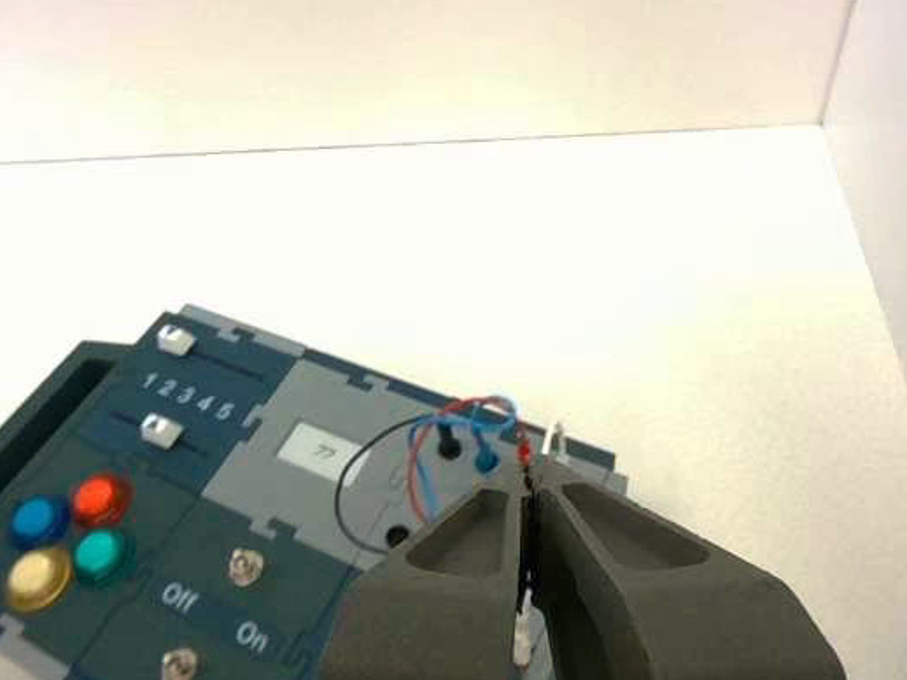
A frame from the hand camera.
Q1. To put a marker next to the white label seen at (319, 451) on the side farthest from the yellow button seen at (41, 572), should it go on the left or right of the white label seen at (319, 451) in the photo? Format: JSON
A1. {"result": "right"}

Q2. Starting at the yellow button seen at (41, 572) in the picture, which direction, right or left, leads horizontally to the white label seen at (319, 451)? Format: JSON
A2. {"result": "right"}

